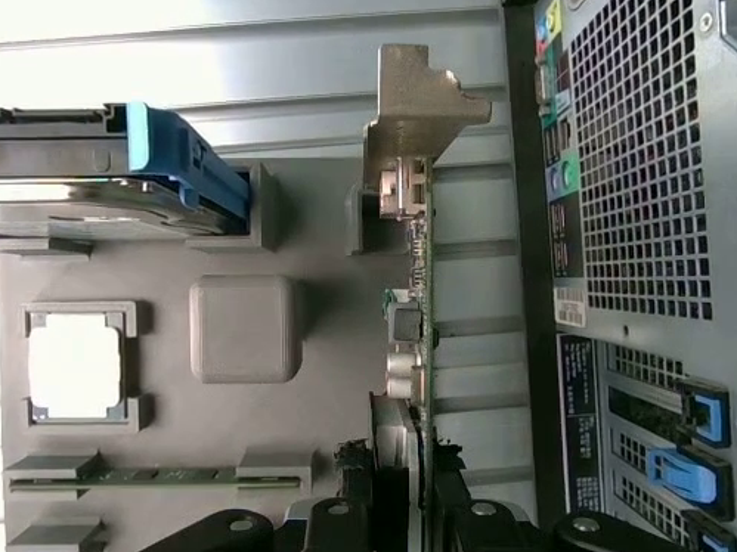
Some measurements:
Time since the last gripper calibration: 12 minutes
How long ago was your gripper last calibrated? 12 minutes ago
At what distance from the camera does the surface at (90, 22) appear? From the viewpoint of this photo, the surface at (90, 22) is 30.0 cm away.
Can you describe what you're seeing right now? Your gripper is holding a circuit board with a metal bracket above a grey tray of computer parts, with a computer case on the right.
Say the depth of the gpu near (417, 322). The distance between the lens and the gpu near (417, 322) is 15.8 cm.
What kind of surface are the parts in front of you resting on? A grey tray with molded holders
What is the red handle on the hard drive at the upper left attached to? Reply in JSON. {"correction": "The plastic piece on the hard drive is blue, not red.", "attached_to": "the end of the hard drive"}
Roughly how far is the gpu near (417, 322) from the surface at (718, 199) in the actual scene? The straight-line distance between the gpu near (417, 322) and the surface at (718, 199) is 8.6 cm.
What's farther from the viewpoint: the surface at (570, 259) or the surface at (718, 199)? Of the surface at (570, 259) and the surface at (718, 199), the one farther from the camera is the surface at (570, 259).
